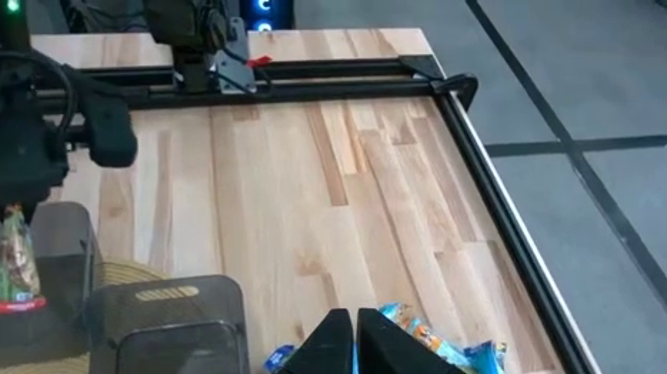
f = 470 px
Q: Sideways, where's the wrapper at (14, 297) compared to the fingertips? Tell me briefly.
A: Roughly 25.9cm left.
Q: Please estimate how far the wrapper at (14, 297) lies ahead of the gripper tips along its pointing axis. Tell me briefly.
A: Close to 24.5cm.
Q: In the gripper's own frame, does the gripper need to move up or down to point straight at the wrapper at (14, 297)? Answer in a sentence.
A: The gripper should go down.
